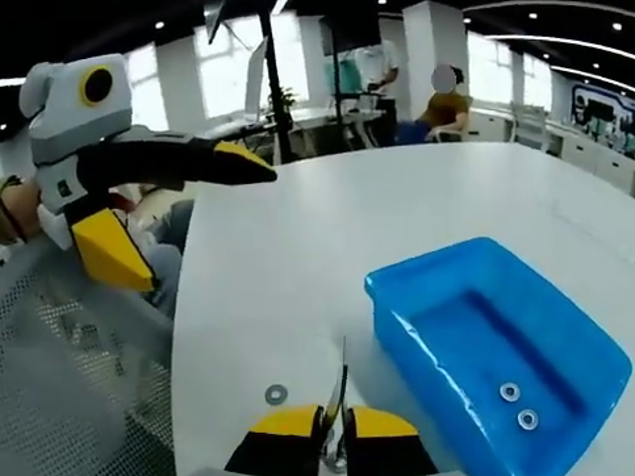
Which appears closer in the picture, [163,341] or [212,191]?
[163,341]

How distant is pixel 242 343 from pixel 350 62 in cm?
193.0

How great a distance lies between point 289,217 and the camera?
0.407m

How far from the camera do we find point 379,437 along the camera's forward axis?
0.069 meters

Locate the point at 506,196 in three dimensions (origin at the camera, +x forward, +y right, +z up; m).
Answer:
(0.409, 0.334, 0.085)

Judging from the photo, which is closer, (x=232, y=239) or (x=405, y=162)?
(x=232, y=239)

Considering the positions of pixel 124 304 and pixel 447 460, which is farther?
pixel 124 304

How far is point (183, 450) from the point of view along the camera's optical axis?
0.127 metres

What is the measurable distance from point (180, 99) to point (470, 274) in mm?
4609

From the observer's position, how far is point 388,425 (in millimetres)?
77

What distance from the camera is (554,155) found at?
1.948 meters

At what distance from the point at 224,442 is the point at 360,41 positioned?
2.050 m

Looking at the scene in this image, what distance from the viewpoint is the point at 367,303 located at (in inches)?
9.19

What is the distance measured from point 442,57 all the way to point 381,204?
391.9 centimetres

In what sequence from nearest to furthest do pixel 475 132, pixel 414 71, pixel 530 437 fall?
pixel 530 437, pixel 475 132, pixel 414 71

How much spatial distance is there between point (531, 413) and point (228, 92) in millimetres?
4586

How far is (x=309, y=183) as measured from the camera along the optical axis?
53.1 centimetres

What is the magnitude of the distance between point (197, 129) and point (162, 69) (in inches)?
49.32

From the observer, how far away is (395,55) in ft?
7.262

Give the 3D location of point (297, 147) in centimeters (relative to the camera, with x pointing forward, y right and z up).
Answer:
(279.4, -21.0, 94.3)

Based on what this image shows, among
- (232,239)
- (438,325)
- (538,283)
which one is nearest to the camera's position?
(538,283)

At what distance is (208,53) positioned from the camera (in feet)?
10.946

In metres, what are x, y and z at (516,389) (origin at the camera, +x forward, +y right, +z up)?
(0.130, 0.133, -0.098)
